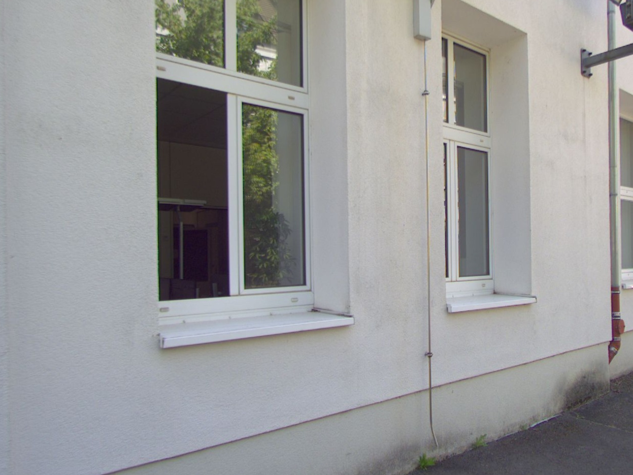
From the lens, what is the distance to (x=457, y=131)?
4351 mm

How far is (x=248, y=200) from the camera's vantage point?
3.12m

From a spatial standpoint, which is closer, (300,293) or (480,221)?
(300,293)

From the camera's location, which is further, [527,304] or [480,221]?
[480,221]

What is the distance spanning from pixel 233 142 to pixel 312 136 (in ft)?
1.96

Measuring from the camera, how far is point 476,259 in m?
4.88

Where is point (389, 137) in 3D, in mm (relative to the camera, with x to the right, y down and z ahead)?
(492, -645, 3367)

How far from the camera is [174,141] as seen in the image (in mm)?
7838

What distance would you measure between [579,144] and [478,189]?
1.12 m

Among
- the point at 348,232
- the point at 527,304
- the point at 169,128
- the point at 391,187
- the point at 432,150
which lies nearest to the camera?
the point at 348,232

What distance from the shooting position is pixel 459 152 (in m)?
5.02

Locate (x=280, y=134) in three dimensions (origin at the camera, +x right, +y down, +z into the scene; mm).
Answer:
(-268, -748, 3902)

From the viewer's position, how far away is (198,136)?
7563 mm

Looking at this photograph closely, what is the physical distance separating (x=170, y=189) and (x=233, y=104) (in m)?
4.90

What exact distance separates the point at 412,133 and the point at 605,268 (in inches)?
119

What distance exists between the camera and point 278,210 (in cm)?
388

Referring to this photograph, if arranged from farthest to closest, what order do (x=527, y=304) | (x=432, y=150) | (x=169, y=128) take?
(x=169, y=128), (x=527, y=304), (x=432, y=150)

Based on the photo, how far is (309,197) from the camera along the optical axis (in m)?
3.47

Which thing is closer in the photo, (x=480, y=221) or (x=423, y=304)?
(x=423, y=304)

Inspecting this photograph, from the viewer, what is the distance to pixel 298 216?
3587 millimetres

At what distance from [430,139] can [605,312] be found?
300 cm

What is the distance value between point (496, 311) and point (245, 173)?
2244mm

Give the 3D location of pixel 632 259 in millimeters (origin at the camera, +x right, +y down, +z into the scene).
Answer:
(4745, 312, 7126)
